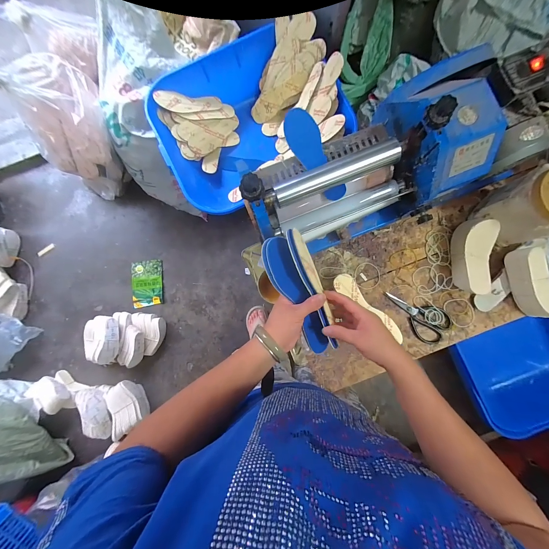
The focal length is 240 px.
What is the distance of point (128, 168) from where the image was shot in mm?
1143

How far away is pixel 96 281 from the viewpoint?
4.624ft

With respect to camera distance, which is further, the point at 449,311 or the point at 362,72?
the point at 362,72

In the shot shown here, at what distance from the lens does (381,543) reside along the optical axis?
0.151 m

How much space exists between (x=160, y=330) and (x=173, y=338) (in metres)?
0.086

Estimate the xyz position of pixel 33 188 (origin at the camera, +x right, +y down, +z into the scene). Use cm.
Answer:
(-146.6, -52.5, 148.4)

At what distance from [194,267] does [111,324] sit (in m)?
0.493

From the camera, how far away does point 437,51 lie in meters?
1.167

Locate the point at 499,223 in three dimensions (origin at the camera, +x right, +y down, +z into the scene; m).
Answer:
(0.539, -0.122, 0.583)

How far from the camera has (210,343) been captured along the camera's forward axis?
137.8cm

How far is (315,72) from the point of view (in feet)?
2.602

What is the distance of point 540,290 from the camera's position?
0.573 metres

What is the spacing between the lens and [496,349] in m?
1.228

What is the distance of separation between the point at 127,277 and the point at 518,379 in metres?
2.119

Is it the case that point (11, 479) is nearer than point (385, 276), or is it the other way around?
point (385, 276)

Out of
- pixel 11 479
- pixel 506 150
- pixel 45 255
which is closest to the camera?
pixel 506 150

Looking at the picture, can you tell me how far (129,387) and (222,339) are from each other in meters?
0.514

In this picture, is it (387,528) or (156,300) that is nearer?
(387,528)

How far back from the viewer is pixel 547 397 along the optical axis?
114.6 cm

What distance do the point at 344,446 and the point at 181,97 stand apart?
3.517ft

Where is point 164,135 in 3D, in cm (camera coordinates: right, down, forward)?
(-37.1, -46.9, 82.1)

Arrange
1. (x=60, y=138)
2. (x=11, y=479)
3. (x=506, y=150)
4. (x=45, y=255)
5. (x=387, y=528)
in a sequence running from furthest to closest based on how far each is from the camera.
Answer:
(x=45, y=255)
(x=11, y=479)
(x=60, y=138)
(x=506, y=150)
(x=387, y=528)

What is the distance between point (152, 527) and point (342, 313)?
0.370m
